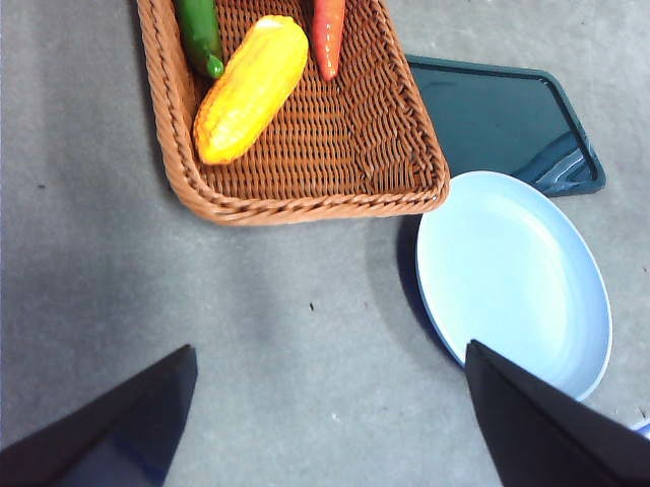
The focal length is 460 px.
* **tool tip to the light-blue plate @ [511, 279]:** 13 inches
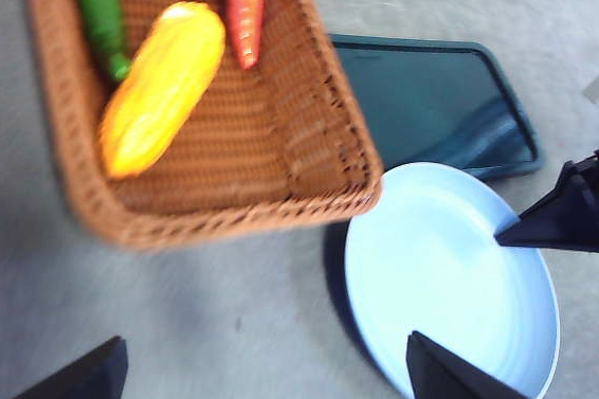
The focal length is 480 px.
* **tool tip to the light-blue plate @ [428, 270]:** 12 inches
